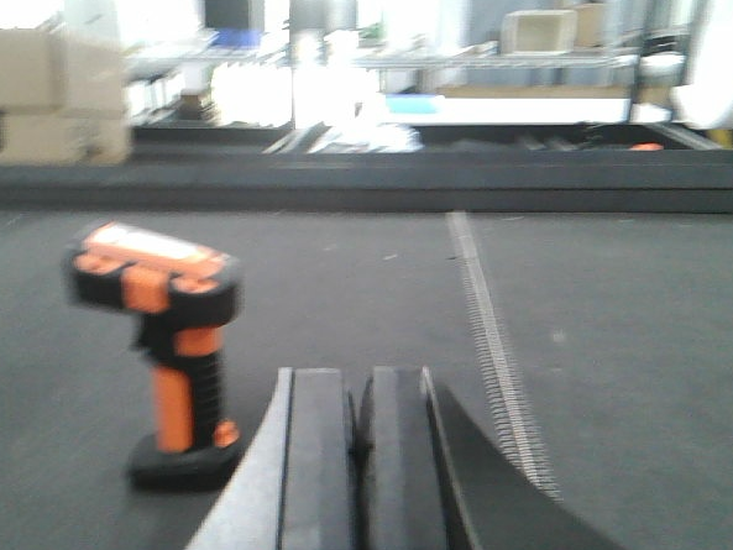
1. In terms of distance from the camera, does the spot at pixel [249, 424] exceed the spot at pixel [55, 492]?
yes
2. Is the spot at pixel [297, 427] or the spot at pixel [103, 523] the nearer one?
the spot at pixel [297, 427]
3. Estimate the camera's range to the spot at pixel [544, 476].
45.2 centimeters
